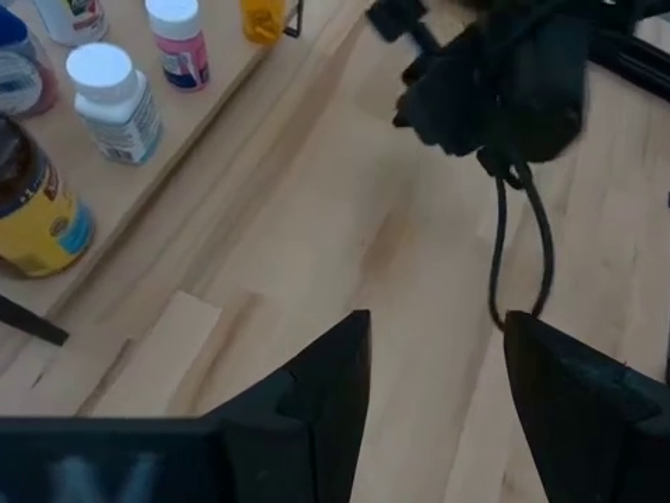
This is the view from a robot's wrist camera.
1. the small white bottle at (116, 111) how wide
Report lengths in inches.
2.0 in
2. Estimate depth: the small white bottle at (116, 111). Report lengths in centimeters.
31.9 cm
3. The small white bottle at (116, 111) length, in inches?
3.5 in
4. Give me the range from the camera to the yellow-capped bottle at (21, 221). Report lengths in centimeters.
25.9 cm
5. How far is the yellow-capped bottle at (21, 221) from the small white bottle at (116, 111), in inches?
4.1 in
